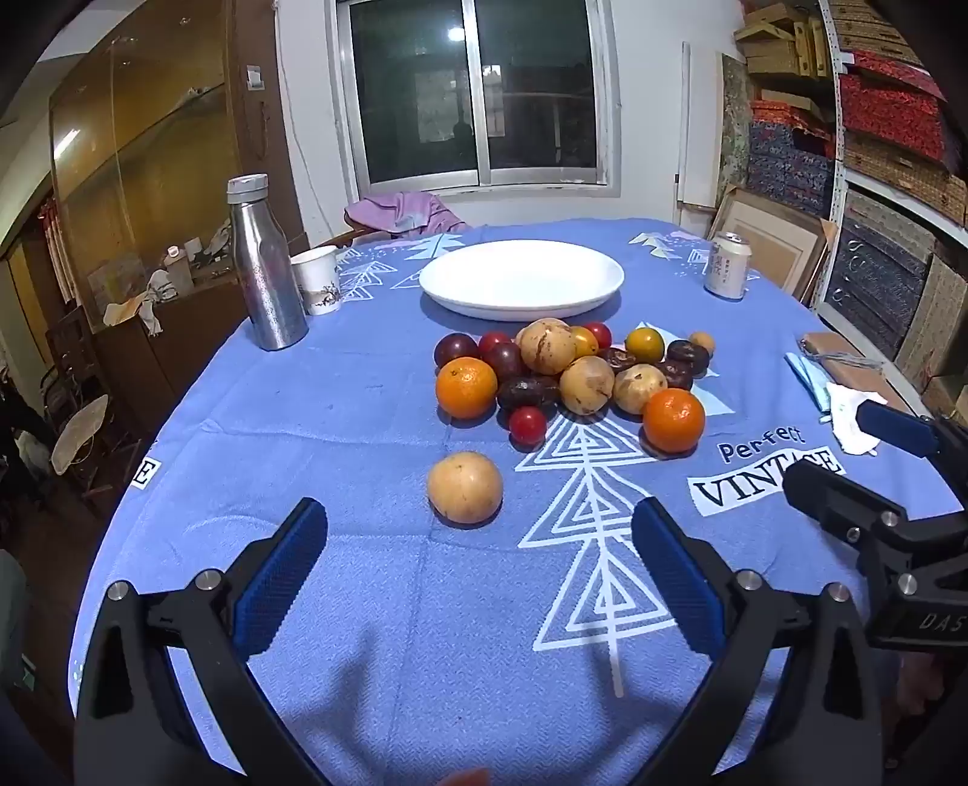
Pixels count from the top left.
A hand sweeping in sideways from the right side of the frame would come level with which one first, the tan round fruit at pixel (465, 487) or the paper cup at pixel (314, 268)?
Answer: the tan round fruit
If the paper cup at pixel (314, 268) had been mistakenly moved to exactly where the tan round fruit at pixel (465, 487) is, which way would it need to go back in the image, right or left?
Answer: left
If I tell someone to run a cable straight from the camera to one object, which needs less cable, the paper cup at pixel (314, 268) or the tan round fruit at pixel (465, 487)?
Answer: the tan round fruit
